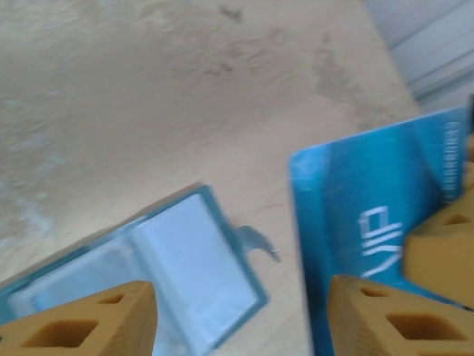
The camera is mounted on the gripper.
### In the wrist camera, up or down from the end effector centerline, how far is the thin blue plastic credit card at x=371, y=211? Give it in cm.
up 2.0 cm

### fingertips to the flat teal-blue card holder at x=176, y=276 under 34 cm? True or false?
true

### Please estimate how far the thin blue plastic credit card at x=371, y=211 lies ahead of the gripper tips along its pointing axis. Give it in cm.
roughly 0.8 cm

### How far apart sideways are the gripper tips and the thin blue plastic credit card at x=371, y=211, and in what direction? Give it in cm.
right 3.5 cm

